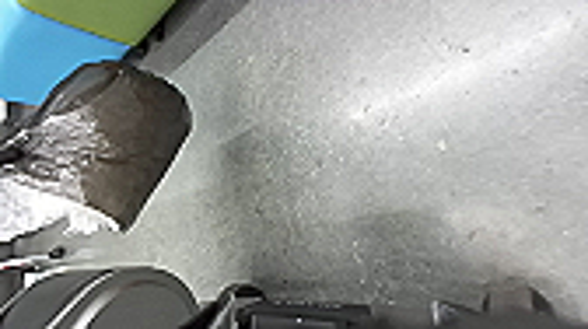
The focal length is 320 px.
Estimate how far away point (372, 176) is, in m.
0.668
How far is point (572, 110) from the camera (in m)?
0.482
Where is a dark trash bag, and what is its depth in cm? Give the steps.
Location: (92, 148)
Edges: (67, 197), (124, 65)
Size in the image = √((124 − 67)² + (197 − 65)²) = 144 px
Actual size ≈ 26.0 cm
Distance = focal length × actual size / size in the image = 320 × 26.0 / 144 = 57.8 cm
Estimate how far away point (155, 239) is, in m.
1.165
